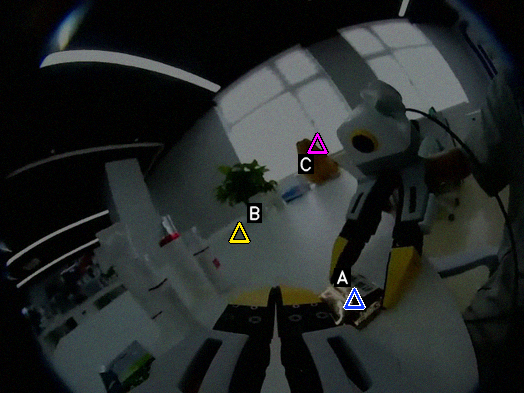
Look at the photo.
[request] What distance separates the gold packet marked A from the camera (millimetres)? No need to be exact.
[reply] Close to 126 millimeters.
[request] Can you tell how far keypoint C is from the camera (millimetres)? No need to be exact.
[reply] About 2184 millimeters from the camera.
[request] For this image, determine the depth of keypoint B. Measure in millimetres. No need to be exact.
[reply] 818 millimeters.
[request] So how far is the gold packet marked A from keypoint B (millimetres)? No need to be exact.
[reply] Roughly 729 millimeters in a straight line.
